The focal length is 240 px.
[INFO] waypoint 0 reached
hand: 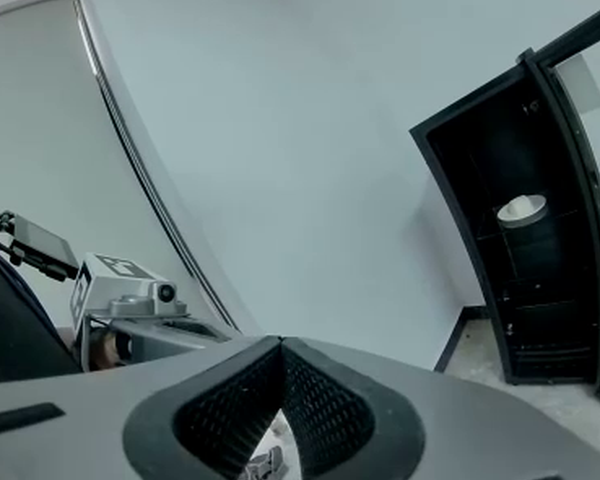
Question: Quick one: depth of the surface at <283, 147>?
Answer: 81.2 cm

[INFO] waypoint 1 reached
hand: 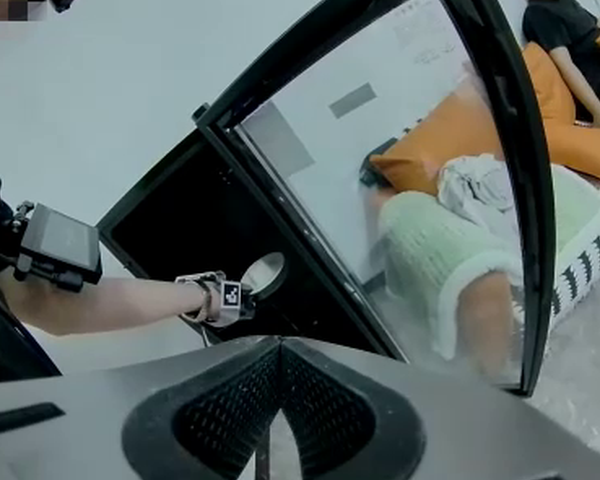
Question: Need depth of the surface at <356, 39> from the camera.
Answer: 20.4 cm

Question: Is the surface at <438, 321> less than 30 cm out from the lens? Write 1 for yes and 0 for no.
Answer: 0

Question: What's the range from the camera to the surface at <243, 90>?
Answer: 25.6 cm

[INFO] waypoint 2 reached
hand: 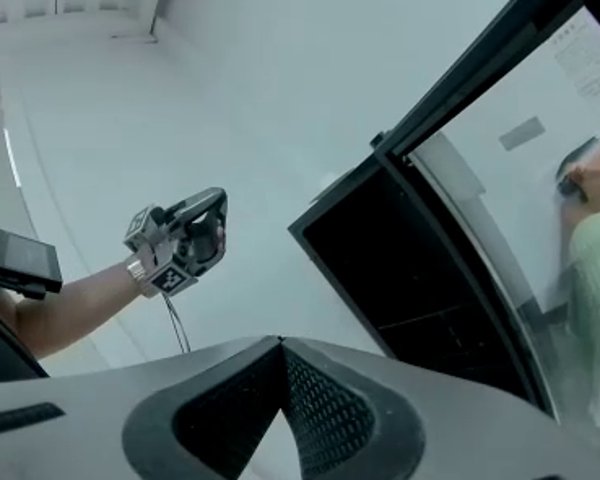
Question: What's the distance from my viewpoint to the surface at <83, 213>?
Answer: 65.5 cm

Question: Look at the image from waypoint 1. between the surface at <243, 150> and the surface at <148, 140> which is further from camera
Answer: The surface at <148, 140>

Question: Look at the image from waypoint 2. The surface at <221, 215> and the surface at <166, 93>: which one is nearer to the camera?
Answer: The surface at <221, 215>

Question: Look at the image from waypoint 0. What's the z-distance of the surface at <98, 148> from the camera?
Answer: 66.5 cm

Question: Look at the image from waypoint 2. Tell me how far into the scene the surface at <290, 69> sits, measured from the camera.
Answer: 94.8 cm

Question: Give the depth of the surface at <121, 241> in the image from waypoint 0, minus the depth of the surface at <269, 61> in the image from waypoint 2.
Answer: -30.2 cm

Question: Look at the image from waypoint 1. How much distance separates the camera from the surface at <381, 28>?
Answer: 18.9 cm

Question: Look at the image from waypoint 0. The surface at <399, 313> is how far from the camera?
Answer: 95.3 cm

